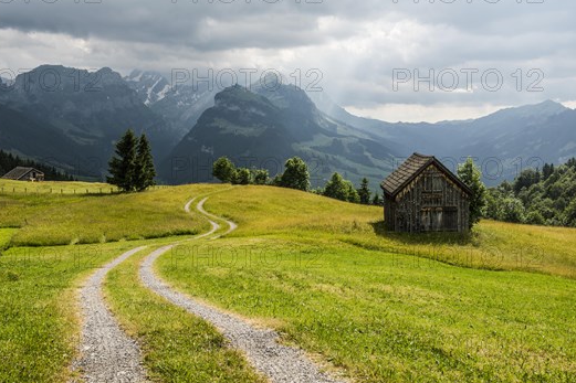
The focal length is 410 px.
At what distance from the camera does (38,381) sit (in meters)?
11.4

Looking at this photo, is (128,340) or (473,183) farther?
(473,183)

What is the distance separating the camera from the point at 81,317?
1787 centimetres

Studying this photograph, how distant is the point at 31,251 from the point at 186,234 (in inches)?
795

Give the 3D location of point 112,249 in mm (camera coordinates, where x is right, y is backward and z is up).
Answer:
(-19315, -44156, -6467)

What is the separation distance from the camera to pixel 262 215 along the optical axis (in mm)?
75035

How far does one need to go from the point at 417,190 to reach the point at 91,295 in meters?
46.7

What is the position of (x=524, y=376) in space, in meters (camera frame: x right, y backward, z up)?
(7.91, -13.65, -6.22)

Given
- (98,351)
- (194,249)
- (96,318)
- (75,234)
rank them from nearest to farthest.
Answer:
(98,351)
(96,318)
(194,249)
(75,234)

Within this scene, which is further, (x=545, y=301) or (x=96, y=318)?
(x=545, y=301)

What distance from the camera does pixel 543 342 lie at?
17.9 m

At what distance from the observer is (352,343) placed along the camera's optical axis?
14997 mm

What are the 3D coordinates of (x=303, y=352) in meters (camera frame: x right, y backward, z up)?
(0.54, -14.18, -5.68)

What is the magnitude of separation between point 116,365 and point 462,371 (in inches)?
447

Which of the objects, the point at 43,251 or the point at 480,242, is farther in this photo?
the point at 480,242

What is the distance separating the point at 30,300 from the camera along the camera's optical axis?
1957 centimetres

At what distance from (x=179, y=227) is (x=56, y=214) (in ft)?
68.8

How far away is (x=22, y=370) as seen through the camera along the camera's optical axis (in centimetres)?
1182

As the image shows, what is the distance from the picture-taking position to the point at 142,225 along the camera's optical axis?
6085cm

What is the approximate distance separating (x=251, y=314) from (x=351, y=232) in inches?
1531

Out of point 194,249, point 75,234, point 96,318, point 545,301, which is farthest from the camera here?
point 75,234

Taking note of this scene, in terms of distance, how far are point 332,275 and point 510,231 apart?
149 ft

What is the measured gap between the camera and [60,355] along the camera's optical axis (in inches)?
522
